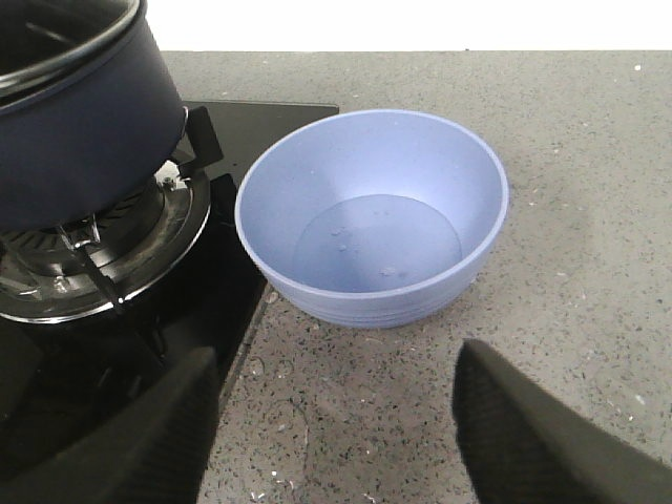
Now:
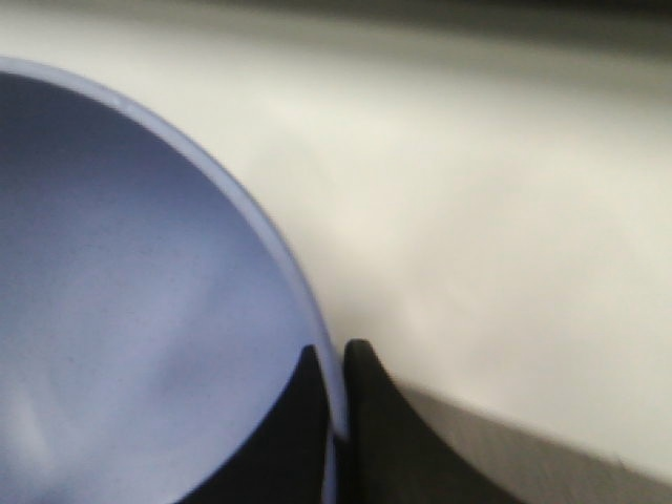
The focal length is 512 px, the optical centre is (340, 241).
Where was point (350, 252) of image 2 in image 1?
out of view
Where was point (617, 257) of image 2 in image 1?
out of view
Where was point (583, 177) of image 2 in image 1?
out of view
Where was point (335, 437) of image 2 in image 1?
on the gripper
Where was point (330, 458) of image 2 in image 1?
on the gripper
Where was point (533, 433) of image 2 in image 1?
[414, 49]
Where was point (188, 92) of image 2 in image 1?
out of view
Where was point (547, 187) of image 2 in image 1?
out of view
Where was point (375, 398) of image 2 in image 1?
on the gripper
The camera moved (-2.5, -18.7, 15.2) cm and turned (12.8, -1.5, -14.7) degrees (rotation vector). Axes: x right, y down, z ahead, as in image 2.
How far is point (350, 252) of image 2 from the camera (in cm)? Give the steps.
Match in image 1: out of view, so can't triangulate
Estimated depth ≈ 37.6 cm
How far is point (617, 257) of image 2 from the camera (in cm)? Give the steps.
Match in image 1: out of view, so can't triangulate
Estimated depth ≈ 29.8 cm
